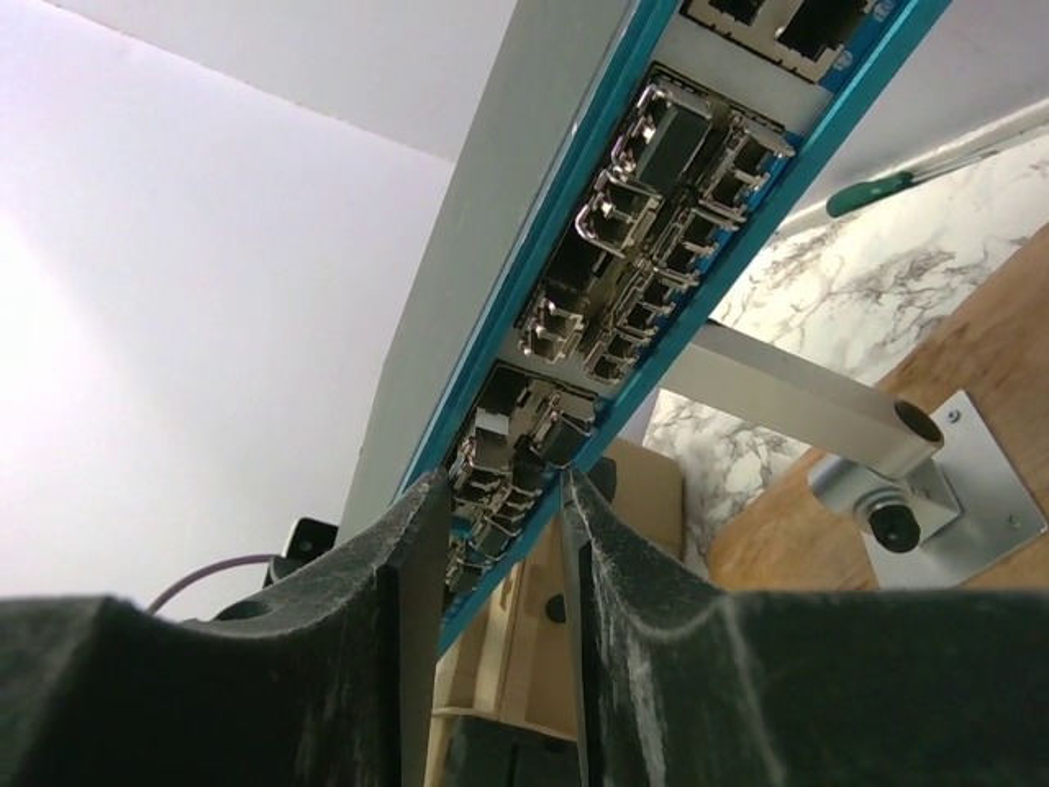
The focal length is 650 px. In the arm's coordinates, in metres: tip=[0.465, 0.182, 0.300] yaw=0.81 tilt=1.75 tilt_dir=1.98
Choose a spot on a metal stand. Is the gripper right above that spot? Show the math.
Metal stand: at (941, 517)
Going straight down, the gripper lands at: (504, 482)
Error right in the image ≈ -0.017 m (measured parallel to the ground, though from here the point appears right of the landing spot)
Error up in the image ≈ 0.155 m (measured parallel to the ground, though from here the point appears below the landing spot)
Image right, in the arm's axes = (cos(yaw), sin(yaw)) = (cos(0.81), sin(0.81)) = (0.689, 0.724)
Image up, in the arm's axes = (-sin(yaw), cos(yaw)) = (-0.724, 0.689)
Move = error right × image right + error up × image up = -0.017 × (0.689, 0.724) + 0.155 × (-0.724, 0.689) = (-0.124, 0.094) m
Goal = tip + move = (0.465, 0.182) + (-0.124, 0.094) = (0.341, 0.276) m
Distance to move = √((-0.124)² + 0.094²) = 0.156 m
Lined up (within 0.02 m)? 0.156 ≥ 0.02, so no
